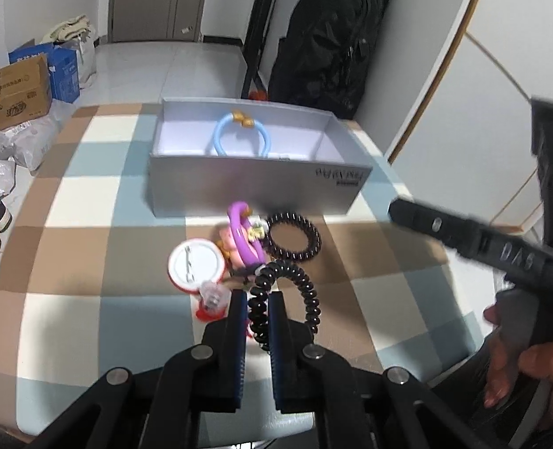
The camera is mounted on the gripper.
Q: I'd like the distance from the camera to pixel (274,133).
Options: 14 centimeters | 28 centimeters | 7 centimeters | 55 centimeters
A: 28 centimeters
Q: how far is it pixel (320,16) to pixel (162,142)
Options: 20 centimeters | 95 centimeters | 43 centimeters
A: 43 centimeters
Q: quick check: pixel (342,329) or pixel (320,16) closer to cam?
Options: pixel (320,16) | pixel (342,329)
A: pixel (342,329)
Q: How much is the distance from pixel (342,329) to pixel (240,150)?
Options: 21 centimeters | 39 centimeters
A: 21 centimeters
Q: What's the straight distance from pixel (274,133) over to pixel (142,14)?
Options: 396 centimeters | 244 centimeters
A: 244 centimeters
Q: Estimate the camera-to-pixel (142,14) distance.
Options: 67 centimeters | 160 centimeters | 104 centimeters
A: 160 centimeters
